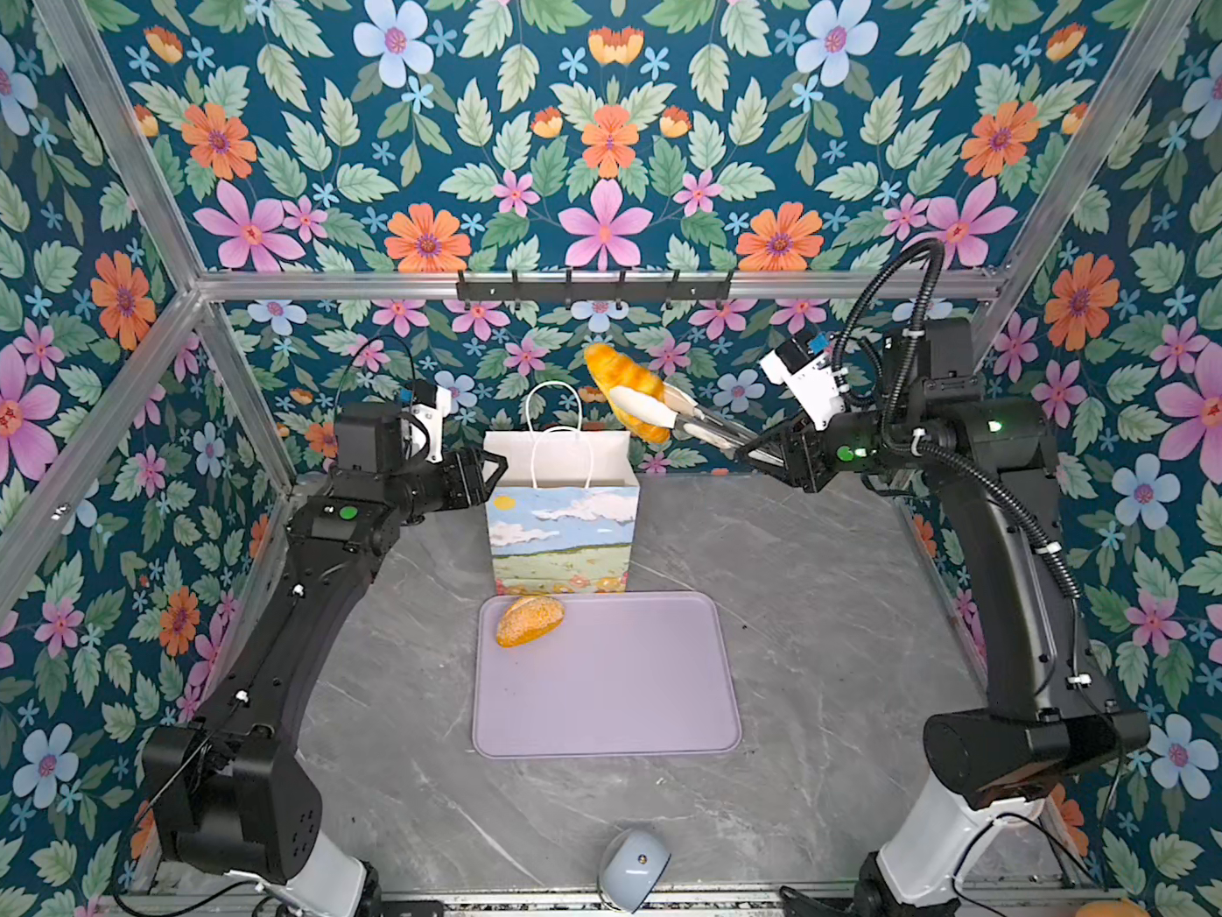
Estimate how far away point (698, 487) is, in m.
1.220
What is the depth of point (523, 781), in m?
0.882
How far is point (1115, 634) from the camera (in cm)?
79.8
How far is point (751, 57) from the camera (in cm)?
74.0
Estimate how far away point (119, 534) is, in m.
0.832
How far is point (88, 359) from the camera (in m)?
0.771
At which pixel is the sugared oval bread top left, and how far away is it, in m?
(524, 621), 0.979 m
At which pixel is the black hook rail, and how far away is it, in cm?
(569, 291), 92.7 cm
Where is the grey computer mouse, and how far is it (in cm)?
(631, 864), 72.7 cm
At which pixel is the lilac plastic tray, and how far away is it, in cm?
(648, 673), 98.6 cm
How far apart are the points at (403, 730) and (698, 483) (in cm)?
68.8
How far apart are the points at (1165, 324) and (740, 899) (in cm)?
82.5
